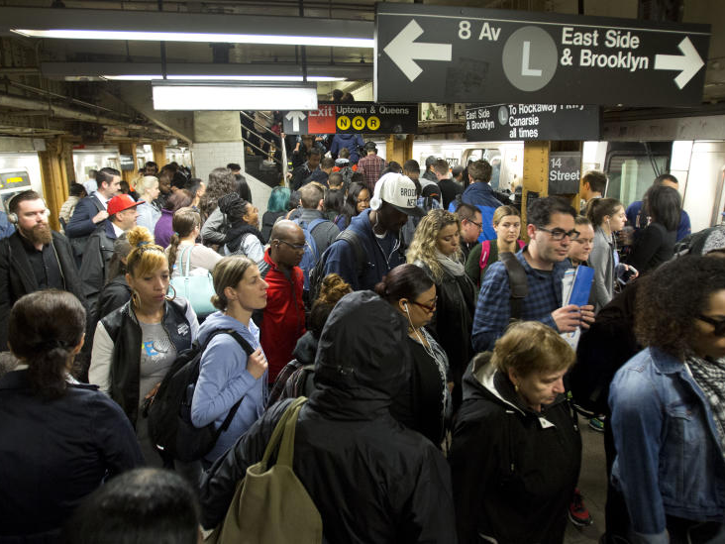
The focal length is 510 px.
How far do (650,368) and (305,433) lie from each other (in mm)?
1307

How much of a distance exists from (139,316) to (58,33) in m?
2.33

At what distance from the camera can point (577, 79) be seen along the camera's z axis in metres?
3.11

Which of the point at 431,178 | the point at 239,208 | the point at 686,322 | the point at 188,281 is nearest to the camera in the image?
the point at 686,322

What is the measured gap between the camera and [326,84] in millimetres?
17682

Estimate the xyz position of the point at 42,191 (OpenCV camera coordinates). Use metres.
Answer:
(-6.72, -1.68, 10.65)

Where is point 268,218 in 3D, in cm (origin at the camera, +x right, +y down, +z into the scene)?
(-129, -74, 697)

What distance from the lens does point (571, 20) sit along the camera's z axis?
3.04 m

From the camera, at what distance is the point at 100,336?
2724 mm

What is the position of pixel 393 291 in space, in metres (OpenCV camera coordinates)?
(0.16, 0.10, 2.51)

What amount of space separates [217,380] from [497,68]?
234 centimetres

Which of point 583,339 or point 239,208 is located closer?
point 583,339

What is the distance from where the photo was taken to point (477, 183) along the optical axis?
6313 mm

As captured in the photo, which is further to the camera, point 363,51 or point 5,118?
point 363,51

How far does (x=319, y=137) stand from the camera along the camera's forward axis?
1612cm

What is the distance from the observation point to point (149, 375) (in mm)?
2824

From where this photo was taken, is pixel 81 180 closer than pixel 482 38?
No

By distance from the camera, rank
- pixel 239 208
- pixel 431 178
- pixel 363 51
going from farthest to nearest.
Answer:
pixel 363 51 > pixel 431 178 > pixel 239 208

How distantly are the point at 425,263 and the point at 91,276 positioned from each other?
3.21 metres

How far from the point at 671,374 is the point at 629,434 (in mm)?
270

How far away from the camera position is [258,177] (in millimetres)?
13232

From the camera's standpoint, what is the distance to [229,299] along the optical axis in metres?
2.54

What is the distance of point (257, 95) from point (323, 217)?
1.45 meters
